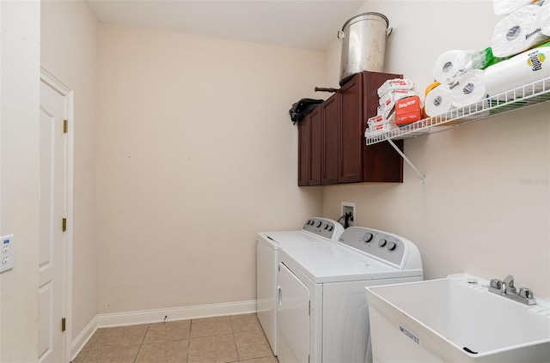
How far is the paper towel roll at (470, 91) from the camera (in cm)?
105.5
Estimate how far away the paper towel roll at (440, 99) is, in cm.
119.7
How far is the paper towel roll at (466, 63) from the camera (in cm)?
113.1
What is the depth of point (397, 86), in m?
1.580
